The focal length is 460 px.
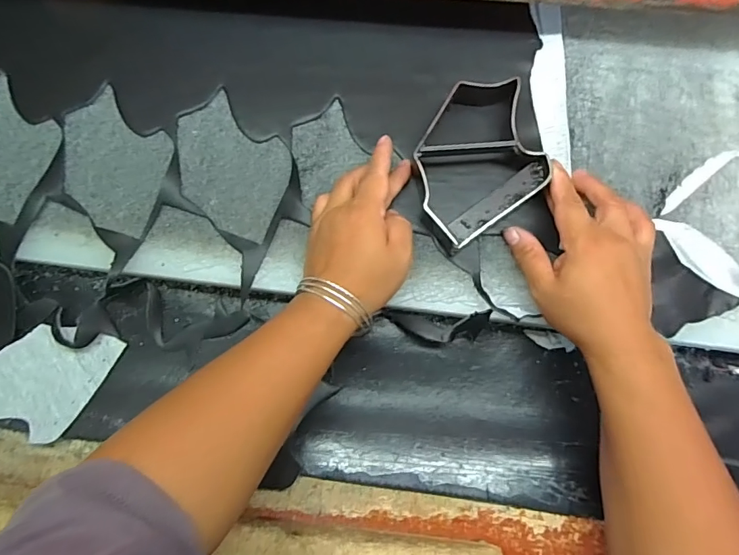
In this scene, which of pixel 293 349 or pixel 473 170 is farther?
pixel 473 170

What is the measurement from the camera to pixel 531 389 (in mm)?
418

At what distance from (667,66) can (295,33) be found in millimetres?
347

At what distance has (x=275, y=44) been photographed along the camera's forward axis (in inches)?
16.85

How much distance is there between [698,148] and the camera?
415mm

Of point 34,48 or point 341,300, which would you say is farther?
point 34,48

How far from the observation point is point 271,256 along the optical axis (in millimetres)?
397

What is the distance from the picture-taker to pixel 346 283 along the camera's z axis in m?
0.336

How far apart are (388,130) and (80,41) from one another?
12.27 inches

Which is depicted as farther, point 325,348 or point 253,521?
point 253,521

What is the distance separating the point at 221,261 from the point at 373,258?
144 millimetres

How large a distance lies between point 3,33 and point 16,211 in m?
0.171

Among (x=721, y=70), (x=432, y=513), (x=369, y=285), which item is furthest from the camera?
(x=721, y=70)

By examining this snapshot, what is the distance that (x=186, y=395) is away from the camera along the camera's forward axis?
27.8cm

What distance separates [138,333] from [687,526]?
0.441 meters

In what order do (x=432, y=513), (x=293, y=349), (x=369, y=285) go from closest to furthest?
(x=293, y=349) → (x=369, y=285) → (x=432, y=513)

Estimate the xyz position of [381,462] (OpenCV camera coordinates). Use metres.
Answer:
(0.009, 0.151, 0.386)

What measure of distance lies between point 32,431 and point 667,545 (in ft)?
1.546

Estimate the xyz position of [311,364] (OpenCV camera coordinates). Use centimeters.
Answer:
(-3.9, 5.8, 31.3)

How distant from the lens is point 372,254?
0.336 metres

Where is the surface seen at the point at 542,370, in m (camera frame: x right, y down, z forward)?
(0.153, 0.082, 0.421)

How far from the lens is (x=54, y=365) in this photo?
399 mm

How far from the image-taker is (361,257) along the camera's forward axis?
33.6cm
